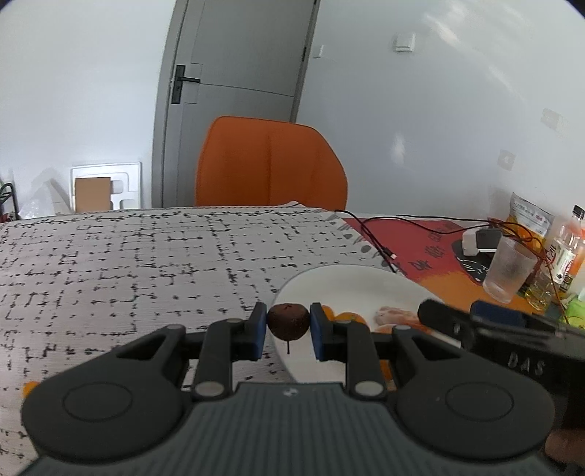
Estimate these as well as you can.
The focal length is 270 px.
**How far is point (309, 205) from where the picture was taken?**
82.2cm

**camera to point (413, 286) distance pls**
29.2cm

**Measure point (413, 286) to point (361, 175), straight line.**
95.1cm

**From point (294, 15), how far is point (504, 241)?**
172.9cm

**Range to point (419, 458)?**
3.5cm

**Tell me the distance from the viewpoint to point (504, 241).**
36.5cm

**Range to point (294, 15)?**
126.7cm

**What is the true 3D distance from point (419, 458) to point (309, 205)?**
80.4cm

